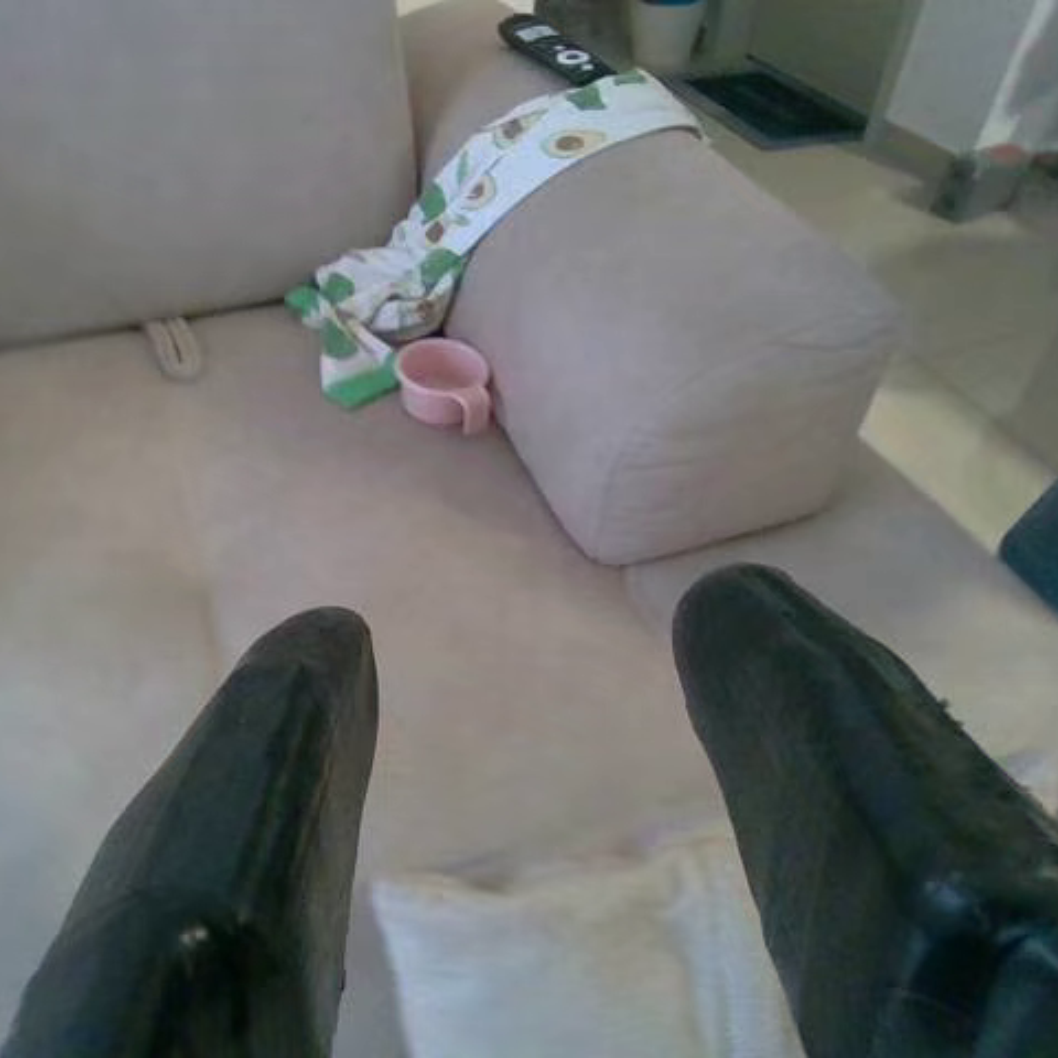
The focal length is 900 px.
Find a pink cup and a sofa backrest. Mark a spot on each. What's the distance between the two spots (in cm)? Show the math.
Pink cup: pixel (439, 373), depth: about 75.0 cm
Sofa backrest: pixel (157, 159), depth: about 79.9 cm
Offset across the image: about 32.5 cm
Depth offset = 79.9 - 75.0 = 4.9 cm
Distance = sqrt(offset across the image^2 + depth offset^2) = sqrt(32.5^2 + 4.9^2) = 32.9 cm
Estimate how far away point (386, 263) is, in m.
0.829
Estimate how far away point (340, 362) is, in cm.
78.0
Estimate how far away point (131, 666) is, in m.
0.574
